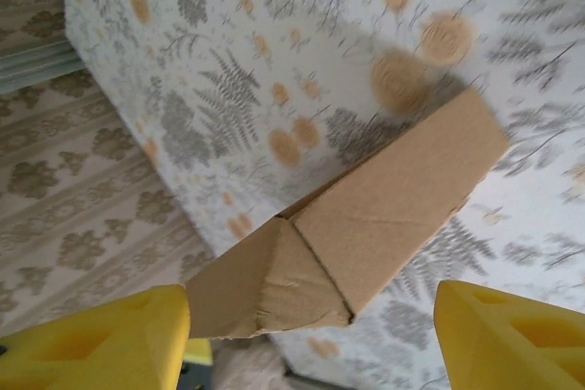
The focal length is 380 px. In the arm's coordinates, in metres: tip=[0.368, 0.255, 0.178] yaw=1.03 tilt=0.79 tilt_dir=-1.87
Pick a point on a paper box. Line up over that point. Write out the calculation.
Paper box: pixel (312, 267)
Going straight down, the gripper lands at: (532, 94)
Gap right in the picture ≈ -0.018 m
Gap up in the picture ≈ -0.019 m
Picture right, in the arm's axes = (cos(yaw), sin(yaw)) = (cos(1.03), sin(1.03)) = (0.515, 0.857)
Picture up, in the arm's axes = (-sin(yaw), cos(yaw)) = (-0.857, 0.515)
Move = gap right * picture right + gap up * picture up = -0.018 * (0.515, 0.857) + (-0.019) * (-0.857, 0.515) = (0.007, -0.025) m
Goal = tip + move = (0.368, 0.255) + (0.007, -0.025) = (0.375, 0.230) m
Distance to move = sqrt(0.007^2 + (-0.025)^2) = 0.026 m
Lined up to begin with (within 0.02 m)? 0.026 >= 0.02, so no
